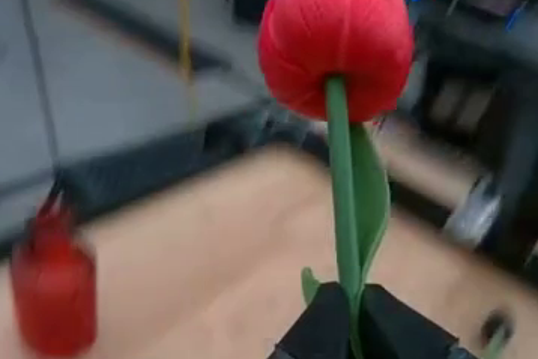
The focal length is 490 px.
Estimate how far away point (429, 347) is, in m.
0.073
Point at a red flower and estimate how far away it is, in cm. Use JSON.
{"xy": [335, 26], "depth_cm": 10.4}
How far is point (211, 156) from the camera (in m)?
0.654
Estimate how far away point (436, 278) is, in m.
0.592
